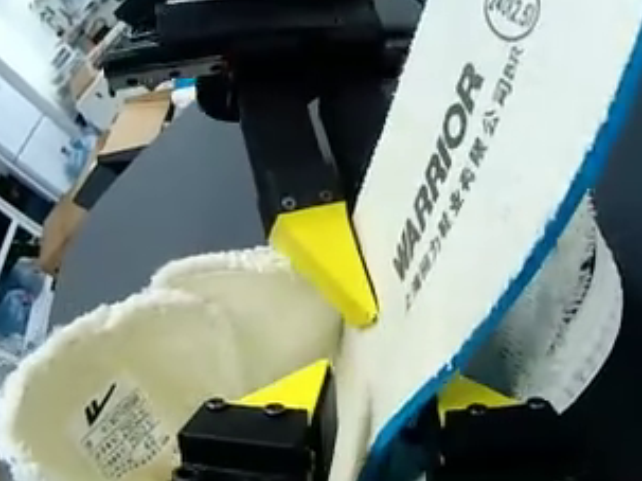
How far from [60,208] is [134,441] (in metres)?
1.91

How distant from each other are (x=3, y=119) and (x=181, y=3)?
4.36m

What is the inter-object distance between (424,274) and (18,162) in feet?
13.82

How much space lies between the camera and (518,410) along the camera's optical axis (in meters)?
0.09

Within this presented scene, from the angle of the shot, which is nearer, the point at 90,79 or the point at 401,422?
the point at 401,422

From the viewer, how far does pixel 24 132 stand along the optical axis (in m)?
3.45

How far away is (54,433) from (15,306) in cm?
329.5

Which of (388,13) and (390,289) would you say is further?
(388,13)

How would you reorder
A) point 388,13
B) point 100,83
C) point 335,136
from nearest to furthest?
point 335,136
point 388,13
point 100,83

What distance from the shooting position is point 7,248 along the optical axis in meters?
2.79

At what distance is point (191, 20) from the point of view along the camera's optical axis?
12.7cm

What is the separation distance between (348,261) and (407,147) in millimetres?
39

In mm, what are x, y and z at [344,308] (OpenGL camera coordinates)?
(6, -19, -126)

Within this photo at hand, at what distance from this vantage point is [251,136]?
135mm

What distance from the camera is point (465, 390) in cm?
9.8

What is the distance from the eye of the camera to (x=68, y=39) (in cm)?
386.2

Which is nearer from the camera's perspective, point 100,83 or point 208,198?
point 208,198

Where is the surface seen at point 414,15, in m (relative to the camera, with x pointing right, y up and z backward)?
(0.072, 0.180, -0.322)

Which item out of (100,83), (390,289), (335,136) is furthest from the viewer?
(100,83)

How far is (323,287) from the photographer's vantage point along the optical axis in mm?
127

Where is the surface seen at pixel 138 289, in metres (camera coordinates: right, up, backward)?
(-0.163, -0.045, -0.376)

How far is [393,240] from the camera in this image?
10.8cm

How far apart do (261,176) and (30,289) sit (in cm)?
340.5
